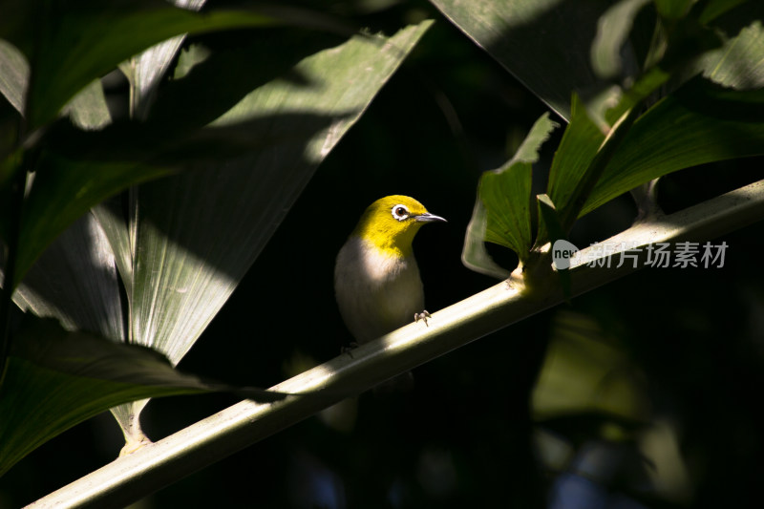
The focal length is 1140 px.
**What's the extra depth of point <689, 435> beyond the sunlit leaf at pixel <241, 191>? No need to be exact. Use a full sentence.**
The camera's distance to point <689, 435> is greater than its distance to the sunlit leaf at pixel <241, 191> by 0.12 m.

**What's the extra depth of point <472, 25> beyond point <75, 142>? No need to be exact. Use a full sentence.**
The camera's distance to point <472, 25> is greater than its distance to point <75, 142> by 0.09 m.

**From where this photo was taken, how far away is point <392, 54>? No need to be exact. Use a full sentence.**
Point <392, 54> appears at a camera distance of 0.42 m.

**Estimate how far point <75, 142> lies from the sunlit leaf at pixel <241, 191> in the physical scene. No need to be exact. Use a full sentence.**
The actual distance between the sunlit leaf at pixel <241, 191> and point <75, 142> is close to 0.11 m.

